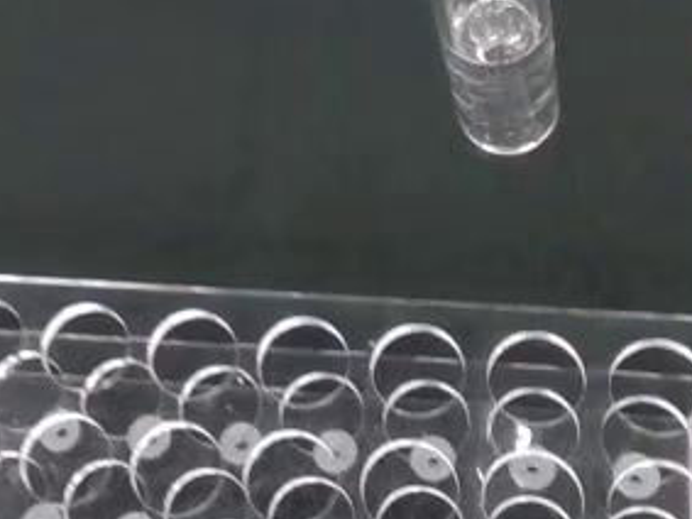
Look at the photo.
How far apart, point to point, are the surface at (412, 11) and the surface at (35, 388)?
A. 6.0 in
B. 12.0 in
A
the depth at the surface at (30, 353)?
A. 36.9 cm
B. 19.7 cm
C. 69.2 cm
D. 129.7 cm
A
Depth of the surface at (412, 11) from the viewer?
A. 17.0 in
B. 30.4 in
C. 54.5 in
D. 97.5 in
A
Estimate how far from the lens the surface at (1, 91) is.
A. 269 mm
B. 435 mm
B
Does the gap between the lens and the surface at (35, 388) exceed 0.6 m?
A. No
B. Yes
A
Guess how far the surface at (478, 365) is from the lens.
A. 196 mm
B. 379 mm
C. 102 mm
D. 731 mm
B
